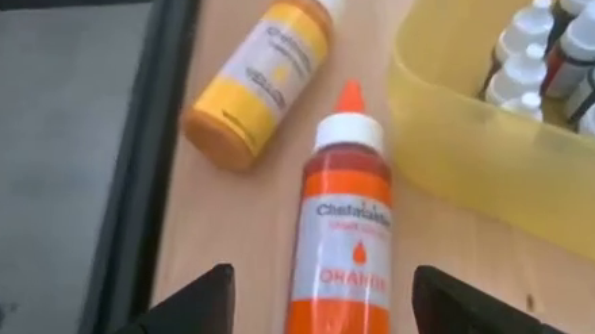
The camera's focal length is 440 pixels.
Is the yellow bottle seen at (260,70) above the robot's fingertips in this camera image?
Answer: yes
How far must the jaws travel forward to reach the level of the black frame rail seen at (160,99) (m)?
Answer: 0.130
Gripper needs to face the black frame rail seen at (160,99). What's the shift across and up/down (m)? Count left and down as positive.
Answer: [0.074, -0.034]
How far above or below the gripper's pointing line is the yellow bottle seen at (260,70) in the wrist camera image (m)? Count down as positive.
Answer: -0.049
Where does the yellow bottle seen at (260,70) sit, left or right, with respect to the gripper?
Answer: left
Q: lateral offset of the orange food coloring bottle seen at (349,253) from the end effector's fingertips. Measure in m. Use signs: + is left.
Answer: -0.009
